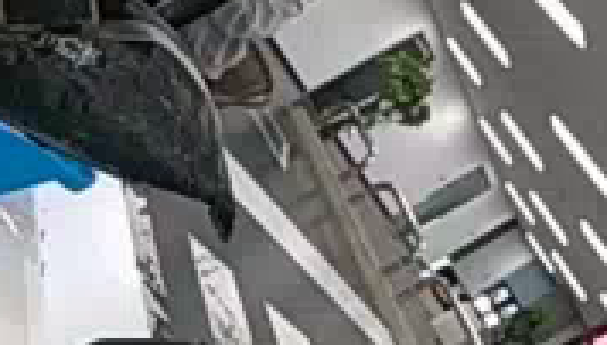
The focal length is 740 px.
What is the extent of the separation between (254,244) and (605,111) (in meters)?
3.084

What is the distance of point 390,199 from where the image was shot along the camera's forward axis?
8.671 metres

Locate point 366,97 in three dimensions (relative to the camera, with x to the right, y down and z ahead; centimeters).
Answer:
(74.4, -87.2, 864.2)

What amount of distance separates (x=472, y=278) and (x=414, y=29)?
2.985m

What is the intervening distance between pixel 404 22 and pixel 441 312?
338.6 cm

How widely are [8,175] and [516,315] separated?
8.331m

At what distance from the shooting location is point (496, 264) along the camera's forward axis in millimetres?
8559

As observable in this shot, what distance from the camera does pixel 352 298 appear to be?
6.406 meters

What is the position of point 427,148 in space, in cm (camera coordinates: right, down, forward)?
(145.7, -27.7, 859.7)

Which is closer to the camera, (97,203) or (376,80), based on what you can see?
(97,203)

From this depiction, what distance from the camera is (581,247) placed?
26.273ft

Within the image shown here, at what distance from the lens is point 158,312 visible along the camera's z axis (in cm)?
285.1

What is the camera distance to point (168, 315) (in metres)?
2.909

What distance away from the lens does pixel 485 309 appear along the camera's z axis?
8.399 m

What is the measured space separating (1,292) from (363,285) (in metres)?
6.879

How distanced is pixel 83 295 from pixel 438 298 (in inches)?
323.33

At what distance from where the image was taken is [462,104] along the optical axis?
8507mm

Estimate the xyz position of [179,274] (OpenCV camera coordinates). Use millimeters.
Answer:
(-483, 413, 3232)

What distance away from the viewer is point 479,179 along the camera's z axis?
8.730 meters
